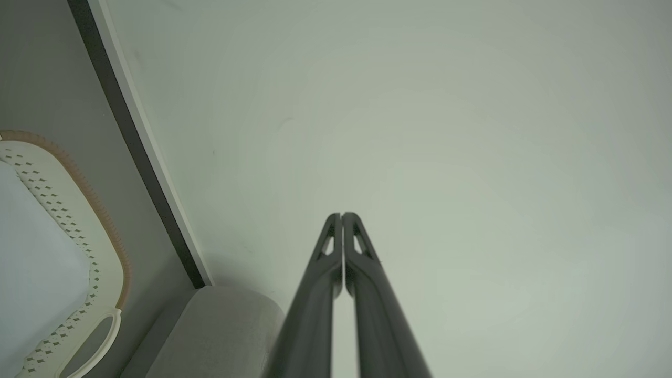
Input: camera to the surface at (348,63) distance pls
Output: 47.3 cm
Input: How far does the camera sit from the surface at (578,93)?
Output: 47.7 cm
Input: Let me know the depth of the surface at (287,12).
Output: 43.2 cm
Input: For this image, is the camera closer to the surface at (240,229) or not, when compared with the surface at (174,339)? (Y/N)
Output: N
